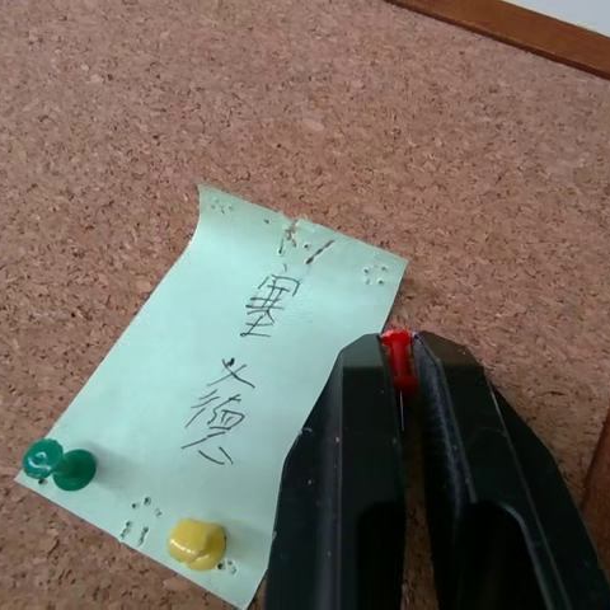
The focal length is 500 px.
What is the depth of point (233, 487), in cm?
9.3
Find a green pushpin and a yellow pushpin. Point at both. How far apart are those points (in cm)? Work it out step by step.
Green pushpin: pixel (59, 467), depth ≈ 8.6 cm
Yellow pushpin: pixel (197, 543), depth ≈ 8.6 cm
Difference across the image ≈ 2.7 cm
Depth difference = 8.6 - 8.6 = 0.0 cm
Straight-line distance = √(difference across the image² + depth difference²) = √(2.7² + 0.0²) = 2.7 cm
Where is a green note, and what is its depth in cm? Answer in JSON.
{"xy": [231, 420], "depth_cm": 9.9}
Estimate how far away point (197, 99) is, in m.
0.14
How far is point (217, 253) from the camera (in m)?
0.12
